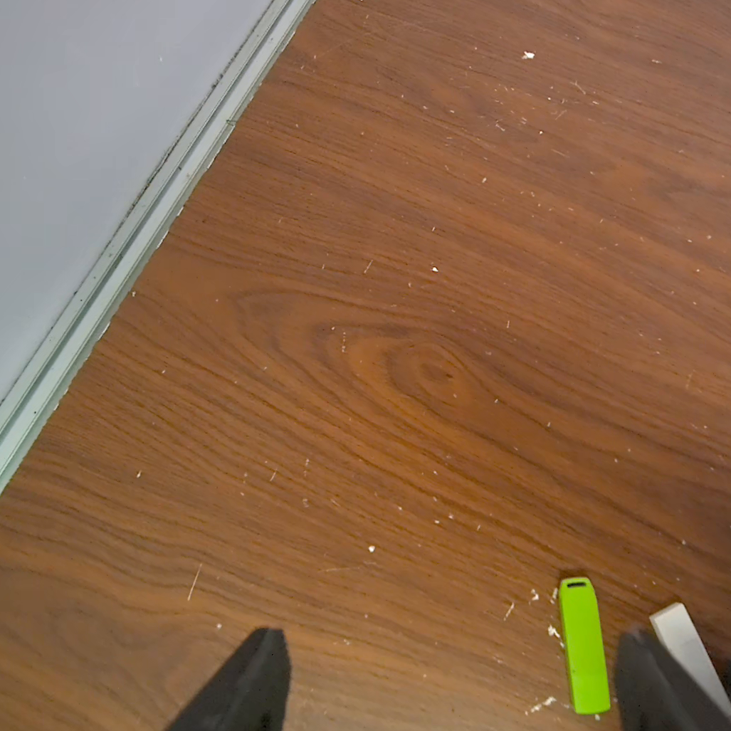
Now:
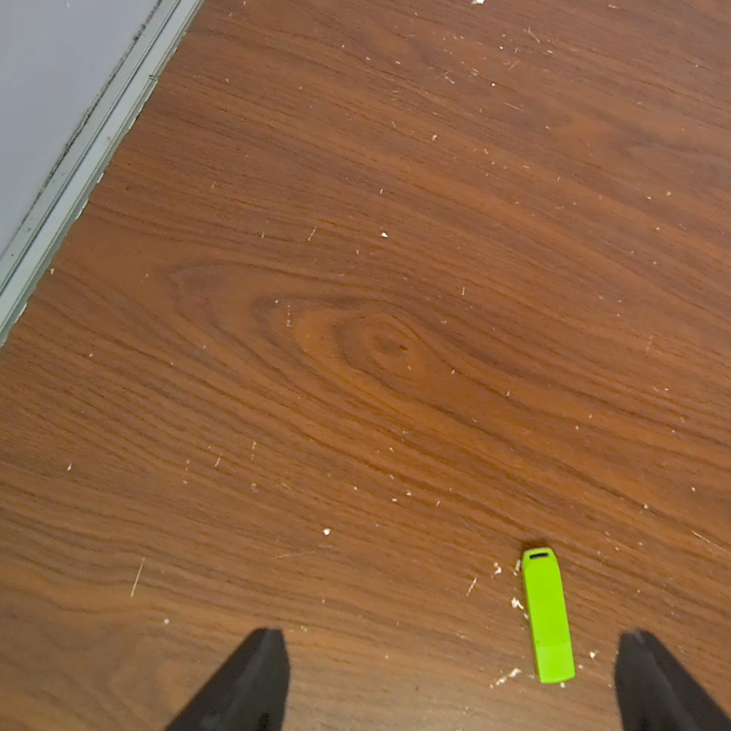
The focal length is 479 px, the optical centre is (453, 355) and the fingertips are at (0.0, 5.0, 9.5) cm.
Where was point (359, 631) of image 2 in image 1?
[399, 648]
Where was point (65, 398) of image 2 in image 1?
[139, 410]
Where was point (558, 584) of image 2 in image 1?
[595, 614]
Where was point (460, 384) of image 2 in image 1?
[502, 413]
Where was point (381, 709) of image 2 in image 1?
[417, 727]
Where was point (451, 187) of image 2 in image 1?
[499, 227]
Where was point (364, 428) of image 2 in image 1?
[410, 451]
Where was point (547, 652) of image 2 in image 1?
[582, 682]
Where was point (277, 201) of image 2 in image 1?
[338, 236]
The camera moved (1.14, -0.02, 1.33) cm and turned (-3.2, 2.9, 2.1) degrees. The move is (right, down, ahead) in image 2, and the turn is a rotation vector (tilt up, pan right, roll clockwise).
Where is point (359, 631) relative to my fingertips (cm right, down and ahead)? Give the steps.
In image 1: (399, 648)
Lens distortion: small
Corrected for the turn = (399, 648) rotated by (3.2, -2.9, -2.1) degrees = (386, 616)
Disparity in x = 386 - 359 = 27 px
Pixels from centre = 386 - 453 = -67 px
Depth = (focal length * move right - pixels from centre * move ahead) / disparity = (479 * 1.14 - (-67) * 1.33) / 27 = (546.06 - (-89.11)) / 27 = 635.17 / 27 = 23.5 cm
Right of the camera ~ -4.6 cm
Down from the camera ~ 12.6 cm
From the fingertips = (right, down, depth) - fingertips = (-4.6, 12.6, 23.5) - (0.0, 5.0, 9.5) = (-4.6, 7.6, 14.0) cm
Is that point where the fingertips would close? no
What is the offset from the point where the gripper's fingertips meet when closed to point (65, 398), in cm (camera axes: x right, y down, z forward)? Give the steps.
In image 1: (139, 410)
Lens distortion: small
Corrected for the turn = (139, 410) rotated by (3.2, -2.9, -2.1) degrees = (107, 397)
Disparity in x = 107 - 65 = 42 px
Pixels from centre = 107 - 453 = -346 px
Depth = (focal length * move right - pixels from centre * move ahead) / disparity = (479 * 1.14 - (-346) * 1.33) / 42 = (546.06 - (-460.18)) / 42 = 1006.24 / 42 = 24.0 cm
Right of the camera ~ -19.5 cm
Down from the camera ~ 2.0 cm
From the fingertips = (right, down, depth) - fingertips = (-19.5, 2.0, 24.0) - (0.0, 5.0, 9.5) = (-19.5, -3.0, 14.5) cm
Is that point where the fingertips would close? no
